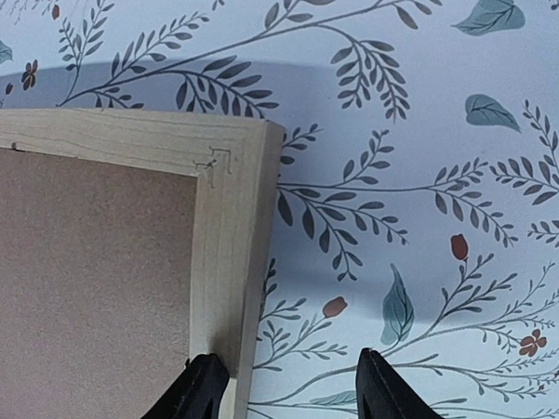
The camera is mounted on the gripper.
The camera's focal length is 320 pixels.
Q1. camera to point x=75, y=393 distance pls
Give it in meters.
A1. 0.127 meters.

Q2. Tell me the distance between the camera and point x=320, y=237. Give it in meters.
A2. 0.108 meters.

Q3. Is point x=321, y=177 out past 0.06 meters from the camera? Write 1 for yes and 0 for no.
A3. 1

